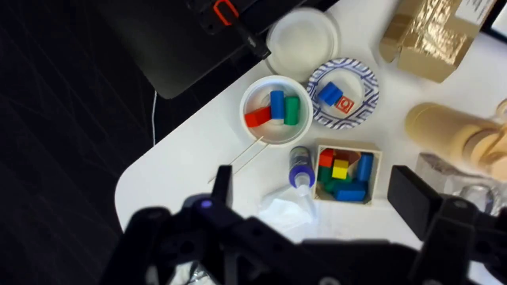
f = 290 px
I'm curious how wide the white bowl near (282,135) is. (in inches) 6.3 inches
